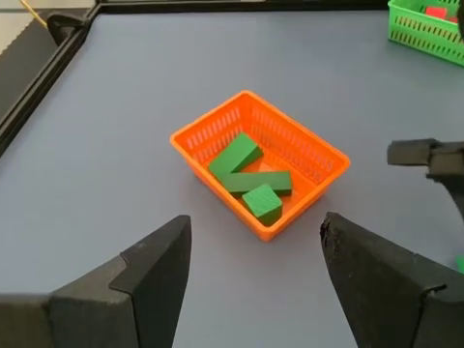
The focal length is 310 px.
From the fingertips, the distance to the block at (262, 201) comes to 19.8 centimeters.
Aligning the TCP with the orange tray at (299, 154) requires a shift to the right.
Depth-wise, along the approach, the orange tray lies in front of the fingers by 23.3 centimeters.
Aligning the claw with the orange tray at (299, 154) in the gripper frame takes 6.7 centimeters to the right and 3.8 centimeters down.
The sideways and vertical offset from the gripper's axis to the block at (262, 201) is 2.3 centimeters to the right and 7.2 centimeters down.
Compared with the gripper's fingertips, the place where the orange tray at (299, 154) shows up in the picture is higher.
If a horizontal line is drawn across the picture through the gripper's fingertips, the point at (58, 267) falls below it.
